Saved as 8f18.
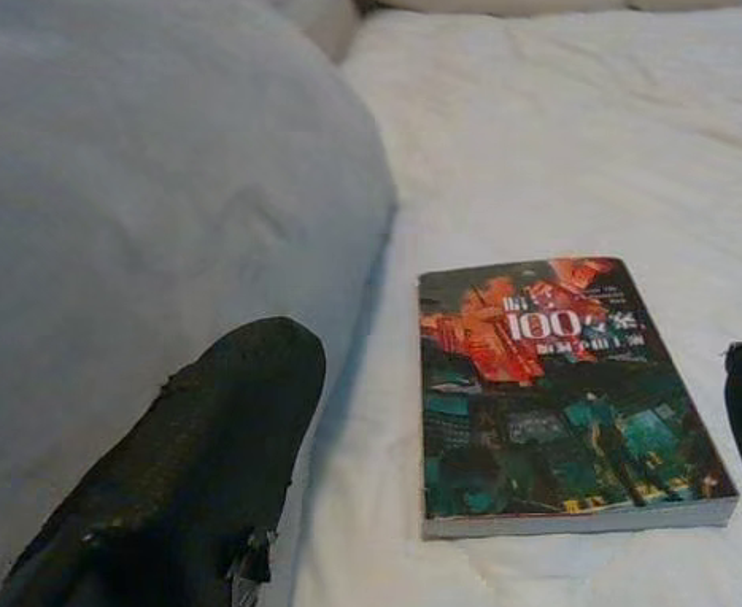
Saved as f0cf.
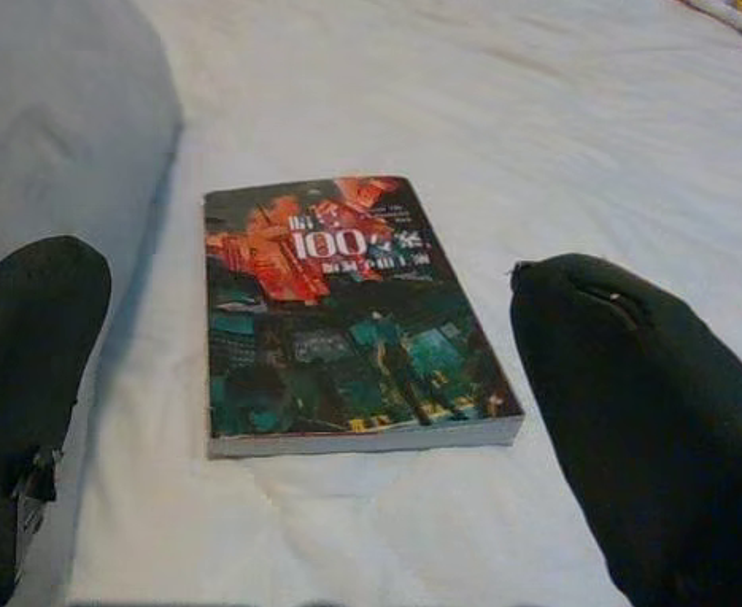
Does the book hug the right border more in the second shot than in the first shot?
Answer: no
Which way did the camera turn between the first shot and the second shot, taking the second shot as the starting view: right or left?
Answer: left
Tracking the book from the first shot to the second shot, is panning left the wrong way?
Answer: no
